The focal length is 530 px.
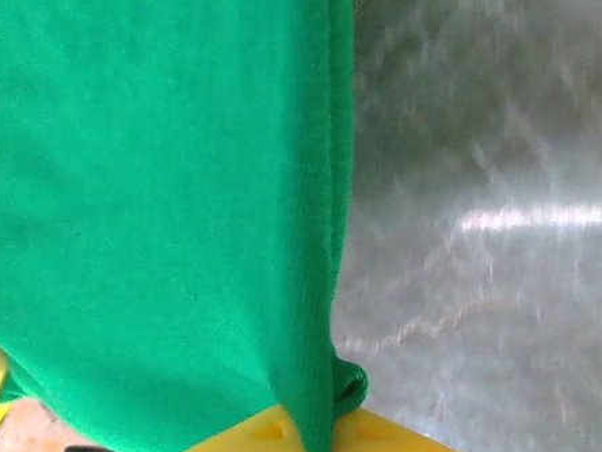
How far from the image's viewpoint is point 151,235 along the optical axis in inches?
7.54

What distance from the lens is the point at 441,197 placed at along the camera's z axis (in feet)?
0.460

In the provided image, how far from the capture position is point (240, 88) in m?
0.146

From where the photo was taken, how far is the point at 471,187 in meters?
0.133

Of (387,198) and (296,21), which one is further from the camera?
(387,198)

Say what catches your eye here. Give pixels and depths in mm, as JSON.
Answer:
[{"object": "shirt", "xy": [157, 183], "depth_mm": 184}]

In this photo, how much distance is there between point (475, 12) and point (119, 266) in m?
0.153

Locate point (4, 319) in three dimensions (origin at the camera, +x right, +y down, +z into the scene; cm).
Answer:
(-13.3, 4.2, 24.3)

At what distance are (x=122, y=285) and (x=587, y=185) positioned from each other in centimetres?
16.2

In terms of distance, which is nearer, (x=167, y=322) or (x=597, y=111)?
(x=597, y=111)

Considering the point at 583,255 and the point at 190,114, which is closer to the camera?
the point at 583,255

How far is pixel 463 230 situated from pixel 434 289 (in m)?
0.025

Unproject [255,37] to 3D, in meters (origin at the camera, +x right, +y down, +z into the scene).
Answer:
(-0.011, -0.048, 0.136)

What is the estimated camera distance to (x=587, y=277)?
0.124 m

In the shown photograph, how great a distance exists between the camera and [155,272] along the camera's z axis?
19.2 cm

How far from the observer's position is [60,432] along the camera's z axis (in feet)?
2.328

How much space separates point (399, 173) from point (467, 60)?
3.7 centimetres

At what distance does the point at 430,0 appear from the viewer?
11.7cm
